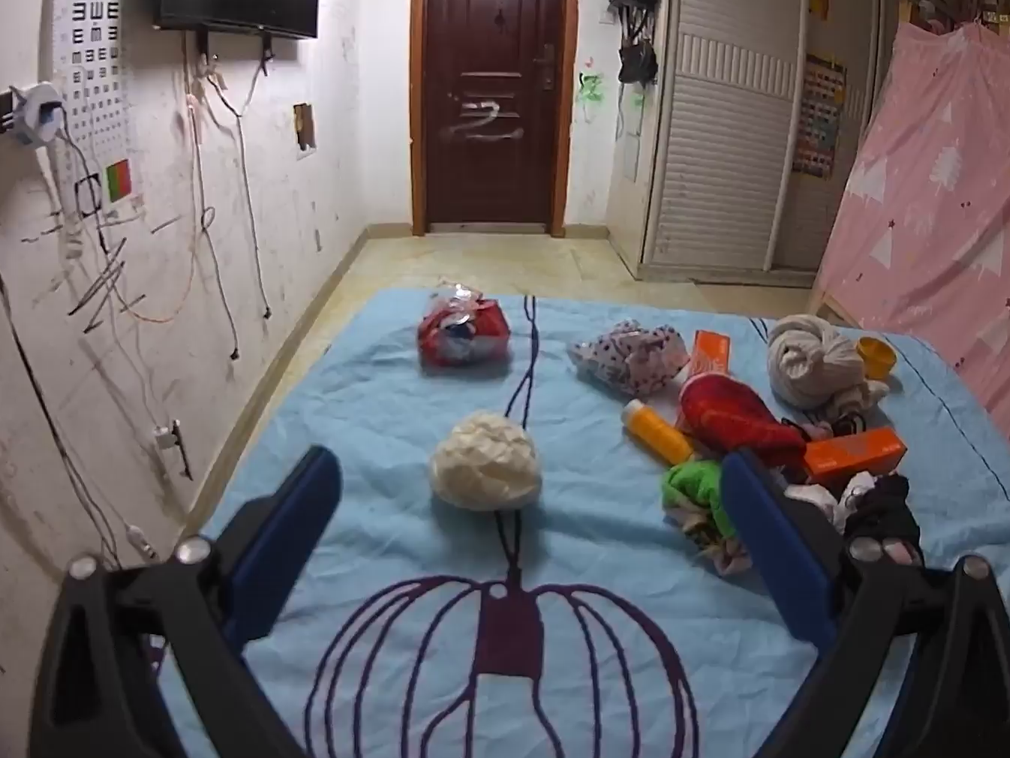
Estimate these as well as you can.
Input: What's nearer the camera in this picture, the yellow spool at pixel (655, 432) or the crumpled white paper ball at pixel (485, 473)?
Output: the crumpled white paper ball
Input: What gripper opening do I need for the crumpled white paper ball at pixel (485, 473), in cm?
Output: about 4.9 centimeters
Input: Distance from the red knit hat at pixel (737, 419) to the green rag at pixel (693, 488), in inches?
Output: about 1.5 inches
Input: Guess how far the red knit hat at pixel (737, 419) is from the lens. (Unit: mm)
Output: about 202 millimeters
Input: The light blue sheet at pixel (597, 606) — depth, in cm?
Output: about 16.6 centimeters
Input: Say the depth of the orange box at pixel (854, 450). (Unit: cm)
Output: about 21.4 centimeters
